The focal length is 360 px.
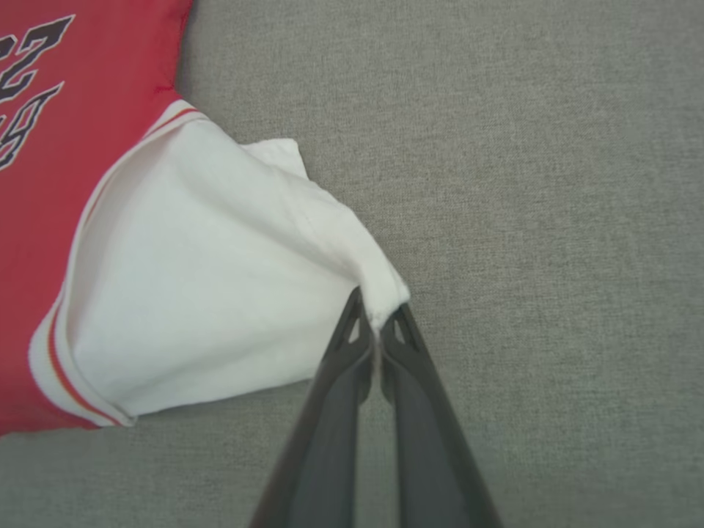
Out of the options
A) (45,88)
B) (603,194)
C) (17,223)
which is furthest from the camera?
(45,88)

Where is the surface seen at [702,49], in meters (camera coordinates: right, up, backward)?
(0.172, 0.105, -0.160)

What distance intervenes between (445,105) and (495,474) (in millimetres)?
161

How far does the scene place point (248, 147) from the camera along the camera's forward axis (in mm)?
175

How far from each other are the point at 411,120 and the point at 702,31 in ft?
0.509

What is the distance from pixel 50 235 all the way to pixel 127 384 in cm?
8.5

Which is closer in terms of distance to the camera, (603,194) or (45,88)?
(603,194)

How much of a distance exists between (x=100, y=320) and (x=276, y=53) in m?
0.160

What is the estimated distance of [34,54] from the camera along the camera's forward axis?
21.6 centimetres

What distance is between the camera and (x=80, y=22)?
0.713 feet

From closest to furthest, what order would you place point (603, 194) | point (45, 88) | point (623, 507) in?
point (623, 507) < point (603, 194) < point (45, 88)

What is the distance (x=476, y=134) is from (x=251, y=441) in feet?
0.551

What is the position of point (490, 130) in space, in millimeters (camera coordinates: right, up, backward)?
(64, 62, -164)

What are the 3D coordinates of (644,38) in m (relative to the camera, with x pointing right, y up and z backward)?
(0.146, 0.113, -0.167)

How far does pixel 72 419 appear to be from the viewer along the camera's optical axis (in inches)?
5.88

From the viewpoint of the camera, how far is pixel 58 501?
16.3 centimetres

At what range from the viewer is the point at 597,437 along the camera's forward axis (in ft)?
0.422

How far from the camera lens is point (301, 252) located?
0.427 feet

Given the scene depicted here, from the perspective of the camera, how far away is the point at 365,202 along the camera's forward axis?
164mm

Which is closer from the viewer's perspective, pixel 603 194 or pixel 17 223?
pixel 603 194

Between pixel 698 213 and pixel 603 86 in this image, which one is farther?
pixel 603 86

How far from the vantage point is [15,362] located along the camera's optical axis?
14.3cm

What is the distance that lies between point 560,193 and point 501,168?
2.7 centimetres
